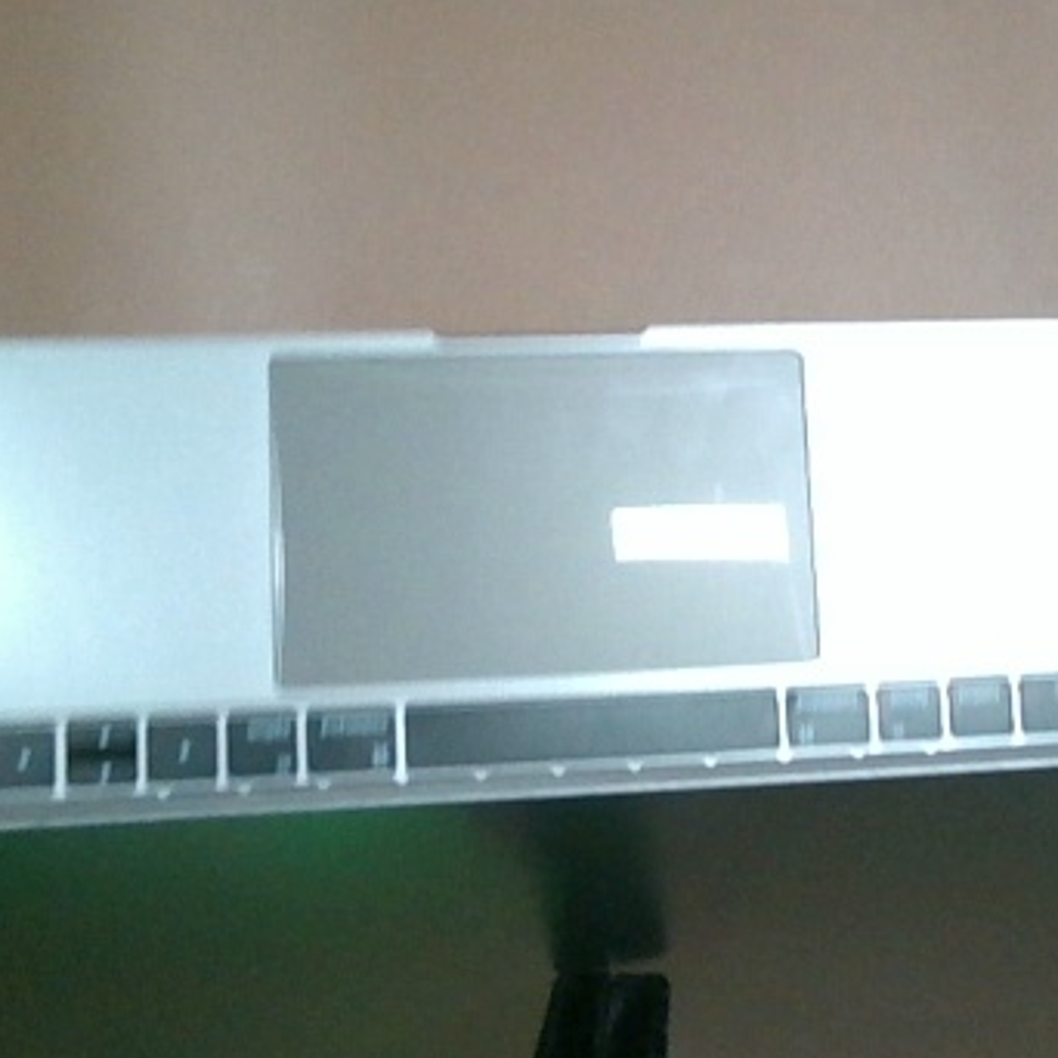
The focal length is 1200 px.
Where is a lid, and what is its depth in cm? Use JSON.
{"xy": [620, 892], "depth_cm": 14.4}
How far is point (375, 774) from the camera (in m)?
0.288
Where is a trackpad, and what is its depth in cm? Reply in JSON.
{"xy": [539, 521], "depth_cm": 30.0}
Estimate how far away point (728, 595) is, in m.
0.303
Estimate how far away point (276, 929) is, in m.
0.144
